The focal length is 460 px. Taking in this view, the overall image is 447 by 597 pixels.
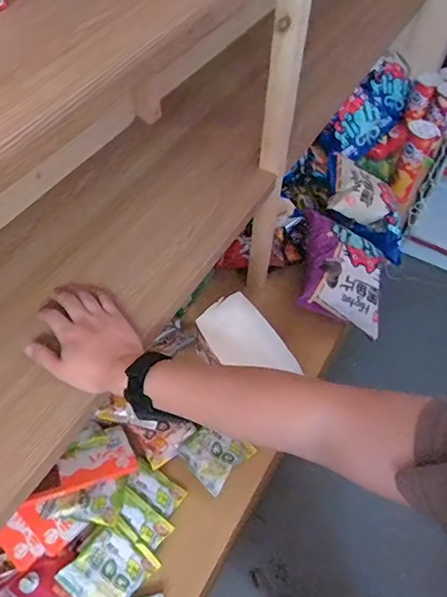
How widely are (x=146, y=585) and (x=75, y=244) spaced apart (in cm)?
53.0

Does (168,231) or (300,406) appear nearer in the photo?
(300,406)

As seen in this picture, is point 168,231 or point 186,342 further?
point 186,342

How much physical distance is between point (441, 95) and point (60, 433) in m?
1.30

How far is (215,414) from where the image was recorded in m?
0.45

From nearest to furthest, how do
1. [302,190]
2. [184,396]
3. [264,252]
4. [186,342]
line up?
[184,396], [186,342], [264,252], [302,190]

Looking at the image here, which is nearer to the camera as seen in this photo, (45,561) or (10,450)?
(10,450)

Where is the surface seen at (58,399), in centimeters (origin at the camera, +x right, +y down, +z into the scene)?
(-19.3, 11.8, 54.2)

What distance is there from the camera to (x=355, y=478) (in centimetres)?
38.4

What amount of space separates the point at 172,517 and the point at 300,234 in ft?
2.19

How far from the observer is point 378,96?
4.409 ft

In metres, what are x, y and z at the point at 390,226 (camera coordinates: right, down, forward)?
(0.398, -0.172, 1.105)

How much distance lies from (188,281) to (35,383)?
24.4 cm

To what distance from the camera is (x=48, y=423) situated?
1.750 ft

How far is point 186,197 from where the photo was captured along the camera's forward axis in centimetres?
73.7

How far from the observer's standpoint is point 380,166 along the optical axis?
1.32m

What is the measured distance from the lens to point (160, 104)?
34.34 inches

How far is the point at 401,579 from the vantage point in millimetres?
1324

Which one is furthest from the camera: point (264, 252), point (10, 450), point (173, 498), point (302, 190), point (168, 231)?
point (302, 190)

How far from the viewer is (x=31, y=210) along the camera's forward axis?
713 millimetres

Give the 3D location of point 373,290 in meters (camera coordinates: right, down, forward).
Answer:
(0.325, -0.018, 1.006)

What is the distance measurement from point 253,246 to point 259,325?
0.20 metres

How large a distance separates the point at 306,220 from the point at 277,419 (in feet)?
2.48
